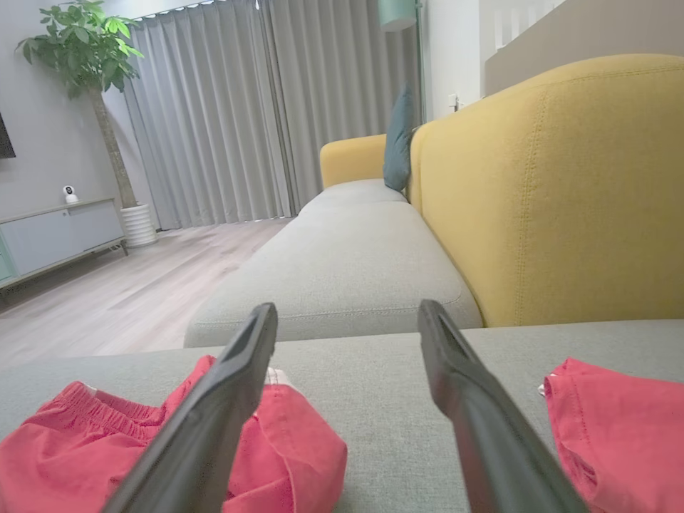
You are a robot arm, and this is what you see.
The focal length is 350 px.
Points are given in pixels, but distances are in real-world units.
From the point at (x=379, y=170) to the point at (x=600, y=254) it is 2.38 m.
The distance from the camera to the point at (x=471, y=125) is 0.72 m.
Between the point at (x=317, y=95) and the point at (x=19, y=118), the one closer to the camera is the point at (x=19, y=118).
Given the point at (x=482, y=269) and the point at (x=600, y=254), the farther one from the lens is the point at (x=482, y=269).
The distance from the camera to the point at (x=162, y=241) exceeds that to the point at (x=379, y=170) by 0.69 m.
